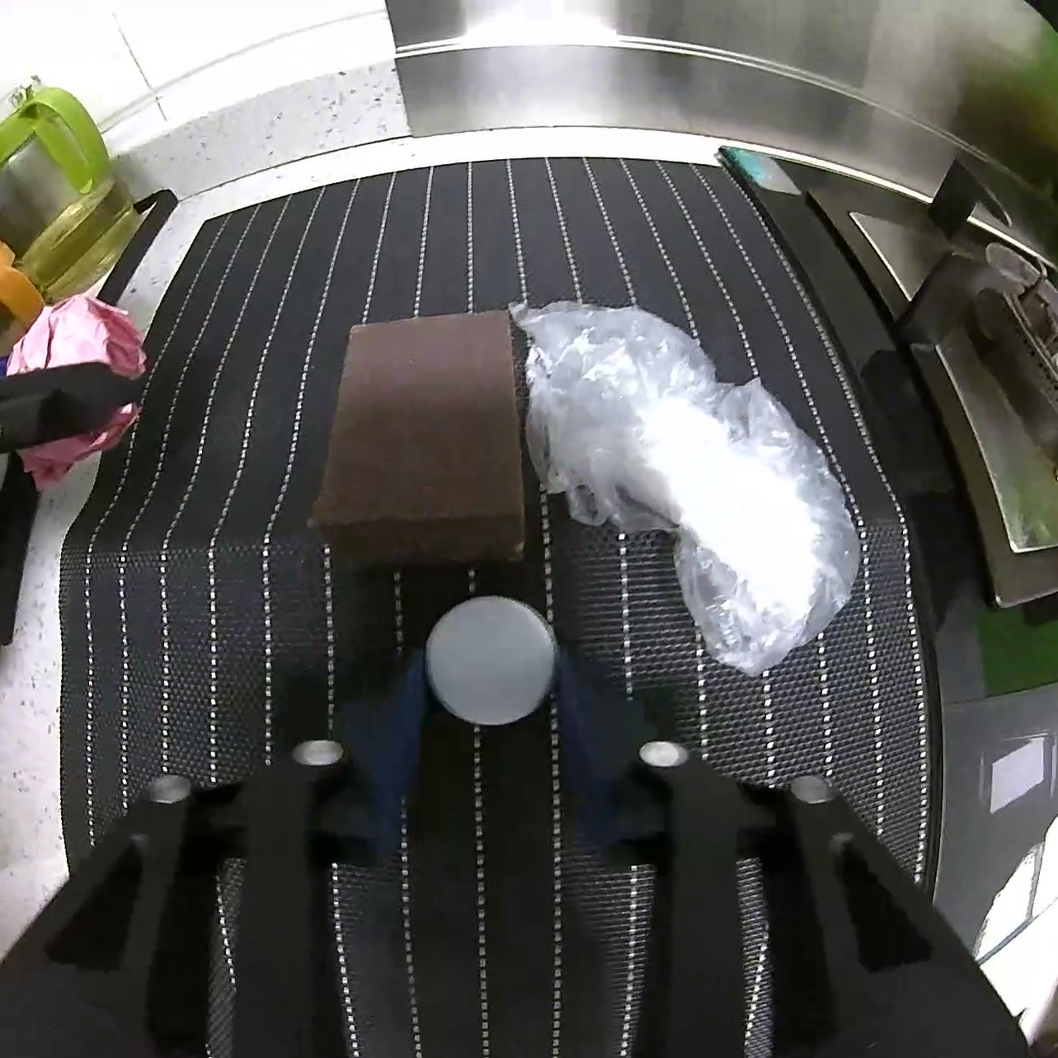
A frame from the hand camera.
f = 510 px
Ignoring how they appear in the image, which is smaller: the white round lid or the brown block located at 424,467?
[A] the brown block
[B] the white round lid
[B] the white round lid
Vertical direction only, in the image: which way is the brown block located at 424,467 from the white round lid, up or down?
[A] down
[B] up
[B] up
